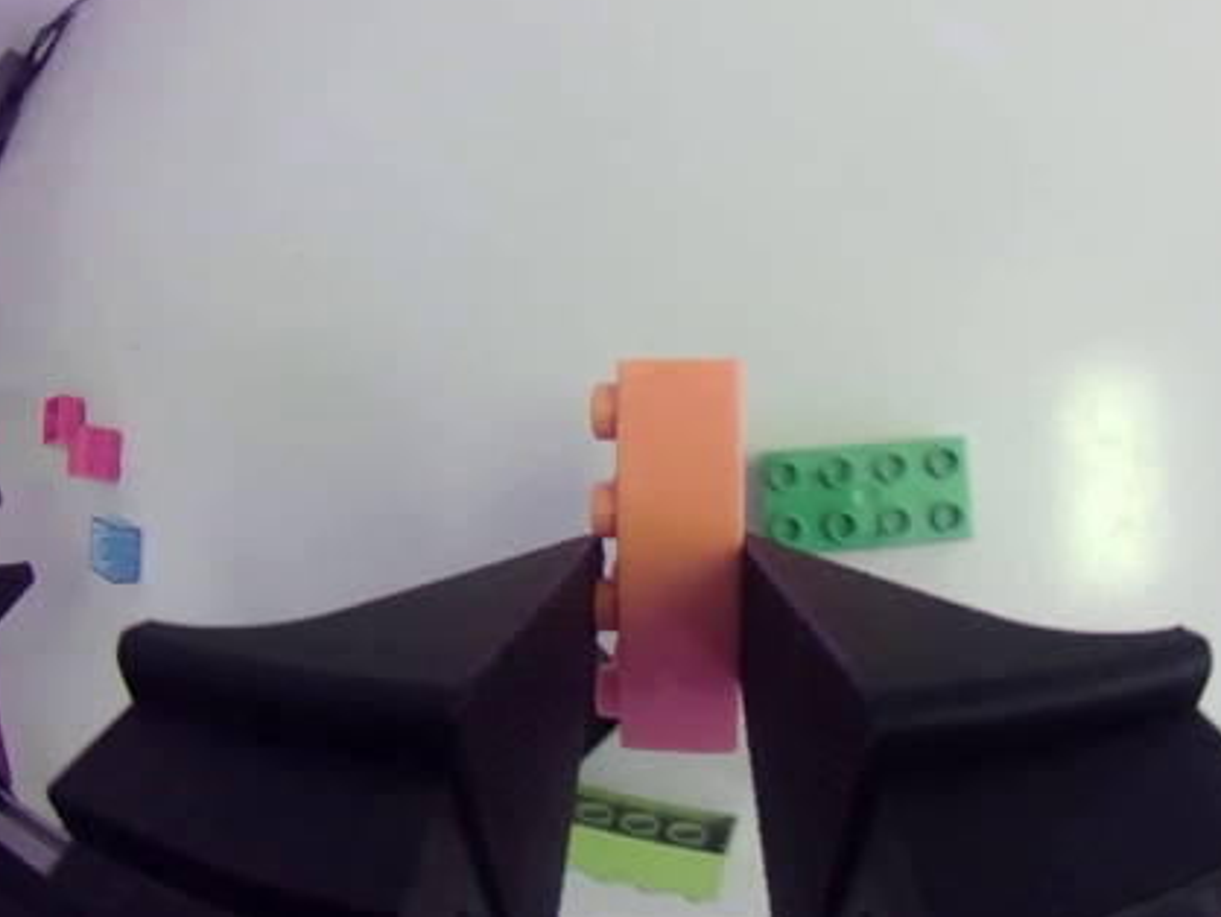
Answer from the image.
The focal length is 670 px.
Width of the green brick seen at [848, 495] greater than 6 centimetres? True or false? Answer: false
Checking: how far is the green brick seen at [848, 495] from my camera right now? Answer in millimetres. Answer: roughly 188 millimetres
